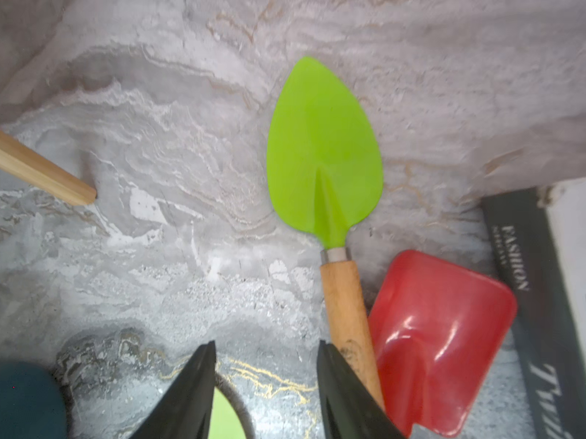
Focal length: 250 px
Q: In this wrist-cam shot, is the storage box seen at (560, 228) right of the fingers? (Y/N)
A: Y
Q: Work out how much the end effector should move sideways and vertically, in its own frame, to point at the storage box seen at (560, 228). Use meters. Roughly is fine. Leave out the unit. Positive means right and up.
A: (0.13, 0.04)
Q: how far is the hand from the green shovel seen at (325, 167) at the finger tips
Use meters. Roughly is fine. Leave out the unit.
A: 0.11
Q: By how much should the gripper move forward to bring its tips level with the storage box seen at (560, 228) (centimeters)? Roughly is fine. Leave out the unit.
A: 3
